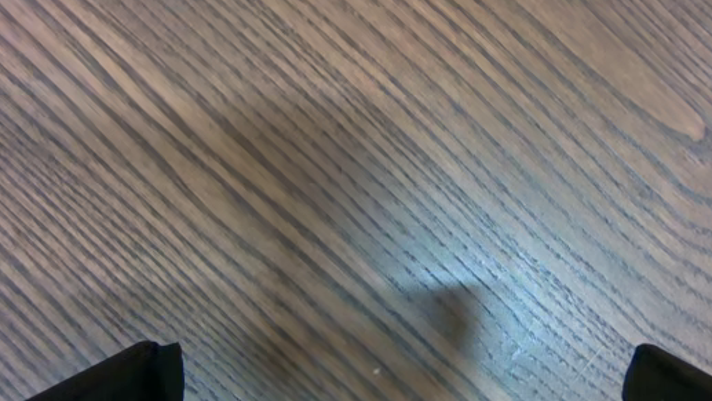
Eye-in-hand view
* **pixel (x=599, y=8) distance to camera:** 164 mm.
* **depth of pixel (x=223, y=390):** 140 mm.
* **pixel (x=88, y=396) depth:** 73 mm.
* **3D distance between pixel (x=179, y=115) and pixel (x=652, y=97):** 169 mm.
